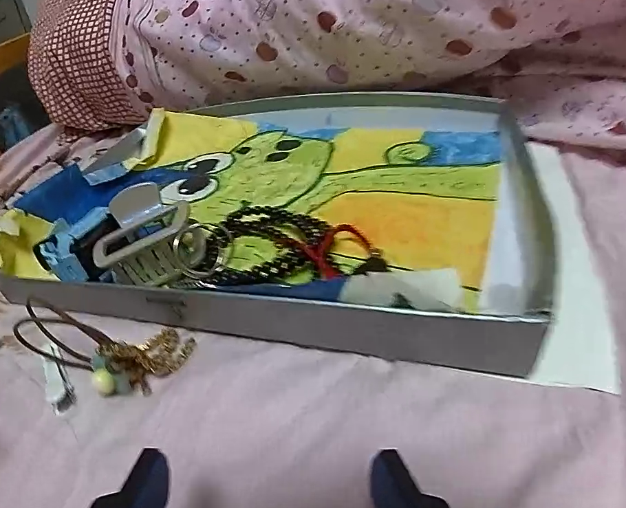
Query: Find which of pixel (250, 234) and pixel (361, 418) lies farther from the camera.
Result: pixel (250, 234)
Query: What depth does the camera see pixel (207, 1) at, in cm? Roughly is fine.
Result: 34 cm
Query: Which is nearest the camera out of pixel (72, 84) and pixel (181, 439)?
Result: pixel (181, 439)
Query: What's the length of the vector from pixel (361, 418) to pixel (181, 439), in cm? Roughly is fine.
Result: 7 cm
Query: Tell me the distance from the camera to pixel (230, 148). [cm] Roughly is fine.
Result: 38 cm
Query: Checking: how far is pixel (133, 179) from my camera right now, in cm? Roughly is fine.
Result: 37 cm
